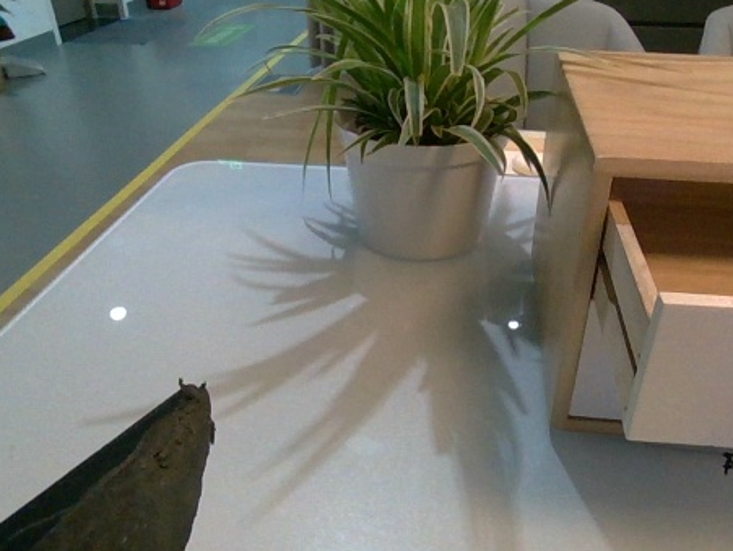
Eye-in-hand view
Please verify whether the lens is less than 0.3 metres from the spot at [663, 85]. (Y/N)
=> N
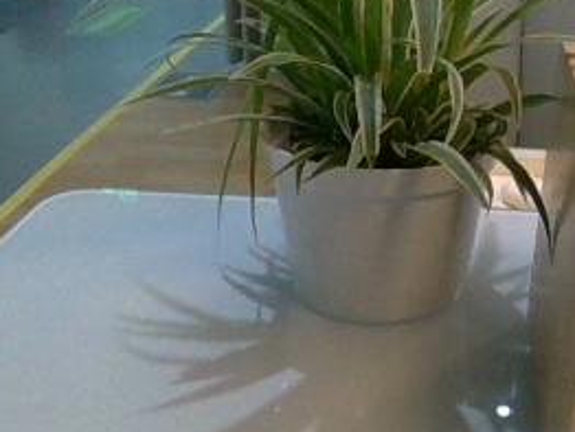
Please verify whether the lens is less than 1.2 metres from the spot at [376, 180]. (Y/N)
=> Y
